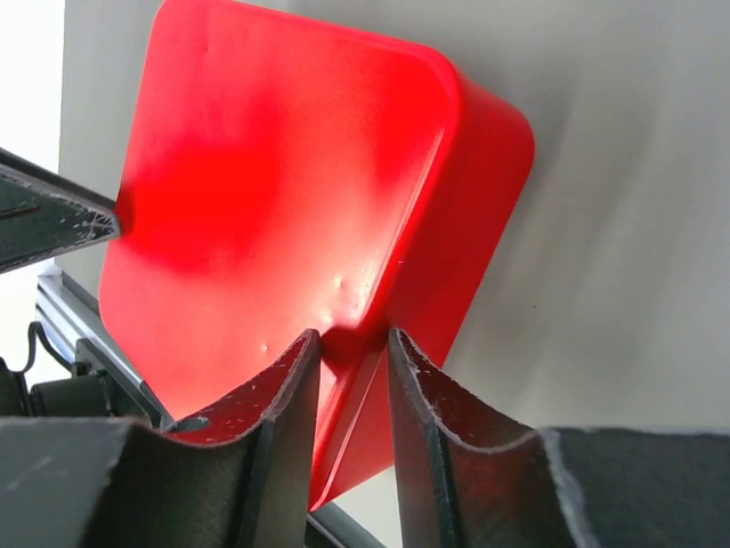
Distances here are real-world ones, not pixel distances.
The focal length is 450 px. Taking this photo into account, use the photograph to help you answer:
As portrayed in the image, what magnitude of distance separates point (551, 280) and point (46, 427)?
164 mm

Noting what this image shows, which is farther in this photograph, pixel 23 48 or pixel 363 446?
pixel 23 48

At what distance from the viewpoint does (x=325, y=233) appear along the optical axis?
0.14 meters

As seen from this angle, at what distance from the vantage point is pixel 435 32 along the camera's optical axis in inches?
7.71

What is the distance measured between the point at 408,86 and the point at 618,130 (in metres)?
0.08

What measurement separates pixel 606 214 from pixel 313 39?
0.382ft

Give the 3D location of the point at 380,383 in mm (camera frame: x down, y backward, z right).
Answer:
(36, -155, 5)

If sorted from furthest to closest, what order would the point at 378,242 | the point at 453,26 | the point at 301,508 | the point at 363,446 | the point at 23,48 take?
the point at 23,48
the point at 453,26
the point at 363,446
the point at 378,242
the point at 301,508

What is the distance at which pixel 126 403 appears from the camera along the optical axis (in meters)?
0.42

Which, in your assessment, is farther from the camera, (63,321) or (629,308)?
(63,321)

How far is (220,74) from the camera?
0.18 m

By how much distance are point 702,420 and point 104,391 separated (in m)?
0.47

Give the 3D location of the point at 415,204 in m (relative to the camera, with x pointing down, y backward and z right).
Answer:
(-0.020, -0.126, 0.014)

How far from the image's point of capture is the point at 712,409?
0.447 ft

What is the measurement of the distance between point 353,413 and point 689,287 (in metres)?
0.12

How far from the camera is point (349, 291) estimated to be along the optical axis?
140mm

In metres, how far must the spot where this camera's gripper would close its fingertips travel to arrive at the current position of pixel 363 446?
0.05

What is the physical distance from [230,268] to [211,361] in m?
0.04

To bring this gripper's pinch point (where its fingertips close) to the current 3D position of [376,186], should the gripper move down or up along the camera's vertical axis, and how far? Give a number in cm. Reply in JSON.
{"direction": "up", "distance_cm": 4.7}

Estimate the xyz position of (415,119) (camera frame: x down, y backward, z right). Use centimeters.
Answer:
(-4.4, -12.5, 1.4)

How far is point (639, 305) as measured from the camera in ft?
0.49

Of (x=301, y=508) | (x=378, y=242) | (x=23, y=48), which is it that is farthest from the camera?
(x=23, y=48)

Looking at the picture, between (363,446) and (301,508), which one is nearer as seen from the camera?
(301,508)

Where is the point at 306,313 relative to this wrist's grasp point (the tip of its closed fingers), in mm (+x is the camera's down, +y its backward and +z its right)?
(-8, -3, -16)

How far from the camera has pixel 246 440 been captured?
62mm

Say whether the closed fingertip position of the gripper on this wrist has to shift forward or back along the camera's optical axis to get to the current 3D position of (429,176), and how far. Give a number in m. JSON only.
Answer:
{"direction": "back", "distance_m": 0.026}

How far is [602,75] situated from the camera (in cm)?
15.3
